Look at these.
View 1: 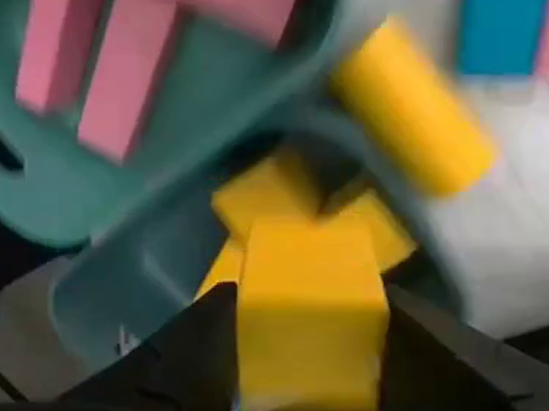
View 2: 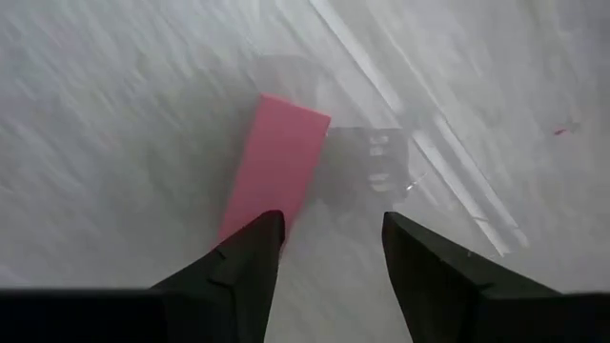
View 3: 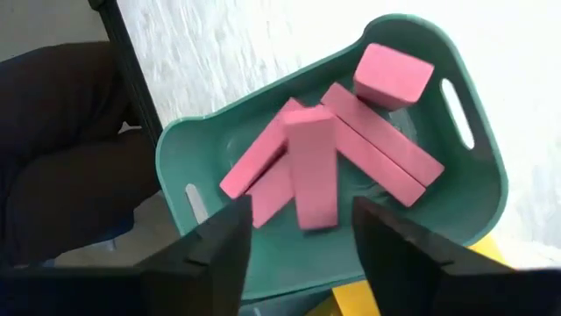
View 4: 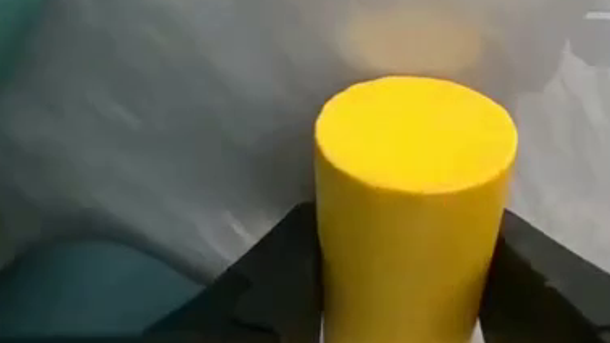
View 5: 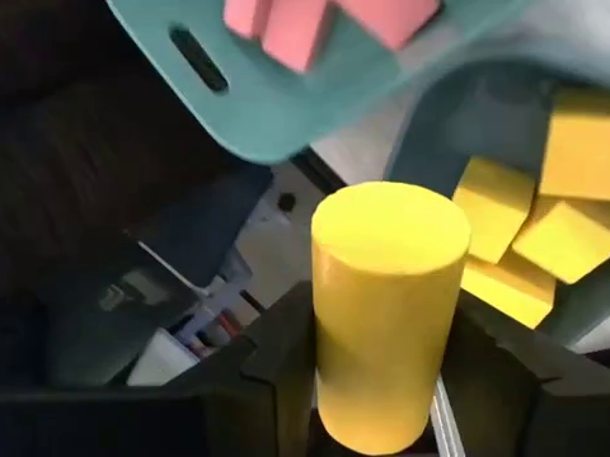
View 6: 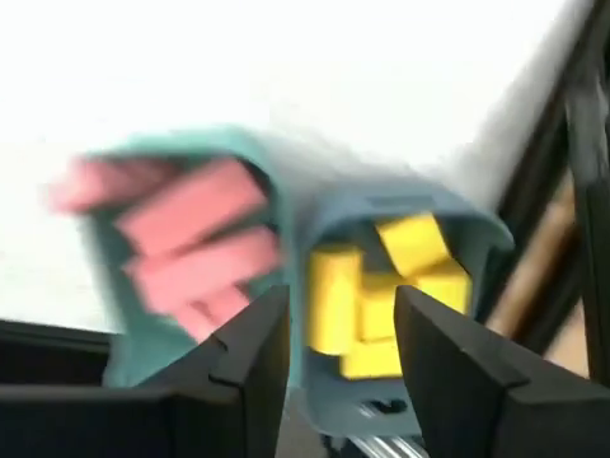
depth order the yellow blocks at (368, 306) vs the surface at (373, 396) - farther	The surface at (373, 396)
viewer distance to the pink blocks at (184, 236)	222 mm
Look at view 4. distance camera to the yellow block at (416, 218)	71 mm
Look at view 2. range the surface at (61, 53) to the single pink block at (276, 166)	83 mm
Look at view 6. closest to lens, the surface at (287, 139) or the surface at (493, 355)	The surface at (493, 355)
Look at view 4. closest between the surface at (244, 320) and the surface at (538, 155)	The surface at (244, 320)
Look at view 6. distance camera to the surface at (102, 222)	223 mm
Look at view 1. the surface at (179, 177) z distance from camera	152 mm
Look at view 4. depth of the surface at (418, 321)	83 mm
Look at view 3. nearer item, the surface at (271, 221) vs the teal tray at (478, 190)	The teal tray at (478, 190)
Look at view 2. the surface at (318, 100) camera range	119 mm
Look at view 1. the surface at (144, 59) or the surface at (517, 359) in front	The surface at (517, 359)
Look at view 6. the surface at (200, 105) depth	220 mm
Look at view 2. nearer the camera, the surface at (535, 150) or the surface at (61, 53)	The surface at (61, 53)
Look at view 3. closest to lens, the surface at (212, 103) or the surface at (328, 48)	The surface at (328, 48)
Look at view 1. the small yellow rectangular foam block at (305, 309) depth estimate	87 mm
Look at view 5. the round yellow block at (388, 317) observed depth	74 mm
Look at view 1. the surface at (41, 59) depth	185 mm
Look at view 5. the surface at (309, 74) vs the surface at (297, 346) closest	The surface at (297, 346)
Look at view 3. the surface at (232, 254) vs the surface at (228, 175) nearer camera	The surface at (232, 254)
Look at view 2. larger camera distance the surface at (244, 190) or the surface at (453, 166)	The surface at (453, 166)
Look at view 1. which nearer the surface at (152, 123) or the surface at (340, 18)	The surface at (340, 18)
